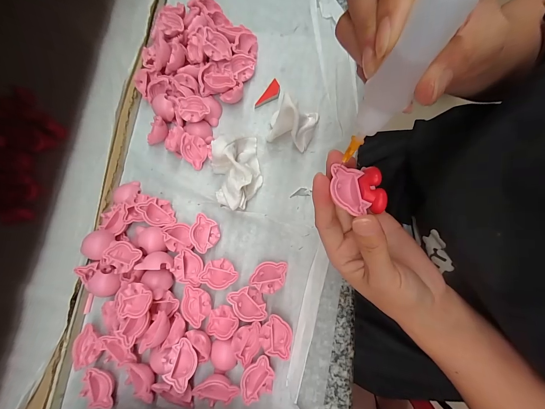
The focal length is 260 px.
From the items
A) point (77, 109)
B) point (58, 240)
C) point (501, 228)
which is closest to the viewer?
point (501, 228)

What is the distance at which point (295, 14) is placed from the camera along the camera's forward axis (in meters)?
0.32

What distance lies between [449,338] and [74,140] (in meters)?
0.40

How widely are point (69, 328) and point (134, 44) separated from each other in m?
0.31

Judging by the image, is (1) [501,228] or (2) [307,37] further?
(2) [307,37]

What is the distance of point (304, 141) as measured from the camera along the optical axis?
261 mm

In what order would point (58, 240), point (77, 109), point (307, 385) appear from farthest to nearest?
point (77, 109), point (58, 240), point (307, 385)

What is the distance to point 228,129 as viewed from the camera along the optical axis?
0.933 feet

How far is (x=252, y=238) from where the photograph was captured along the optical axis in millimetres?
256

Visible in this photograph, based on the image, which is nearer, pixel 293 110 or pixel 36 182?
pixel 293 110

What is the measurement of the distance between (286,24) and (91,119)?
0.25 metres

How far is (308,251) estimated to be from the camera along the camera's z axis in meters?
0.24

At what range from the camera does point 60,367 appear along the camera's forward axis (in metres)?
0.23

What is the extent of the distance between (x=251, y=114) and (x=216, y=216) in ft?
0.40

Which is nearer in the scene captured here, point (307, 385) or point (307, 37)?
point (307, 385)

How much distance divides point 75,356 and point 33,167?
0.643 feet

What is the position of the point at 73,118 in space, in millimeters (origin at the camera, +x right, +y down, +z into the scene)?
(-227, -98, 294)

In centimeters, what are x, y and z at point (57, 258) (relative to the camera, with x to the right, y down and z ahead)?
(-21.1, 5.3, 25.4)

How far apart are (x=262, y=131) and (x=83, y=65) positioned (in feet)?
0.76

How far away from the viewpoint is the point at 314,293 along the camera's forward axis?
235mm

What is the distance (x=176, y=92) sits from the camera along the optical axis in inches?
11.18

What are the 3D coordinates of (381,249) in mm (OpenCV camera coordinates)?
(70, 29, 164)

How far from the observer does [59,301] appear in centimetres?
24.2
